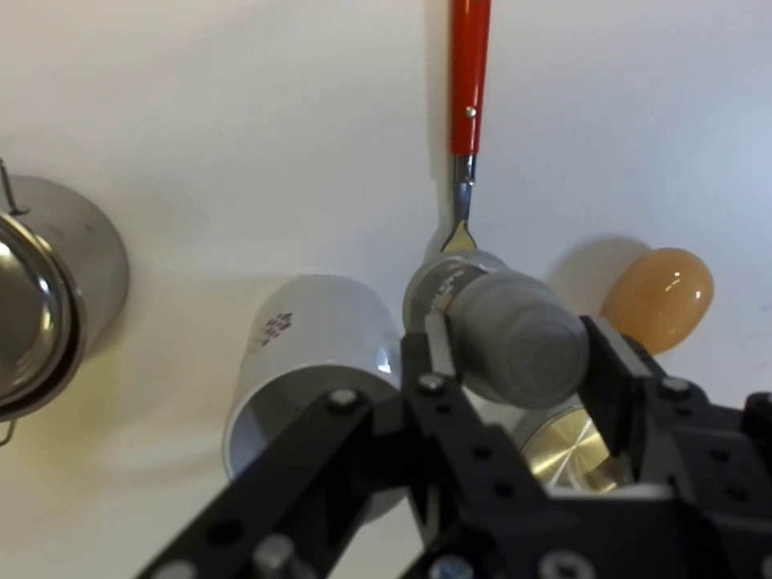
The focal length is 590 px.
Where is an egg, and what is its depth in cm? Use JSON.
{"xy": [663, 290], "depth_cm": 29.7}
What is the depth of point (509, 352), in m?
0.15
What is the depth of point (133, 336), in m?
0.31
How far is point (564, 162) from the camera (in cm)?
30.3
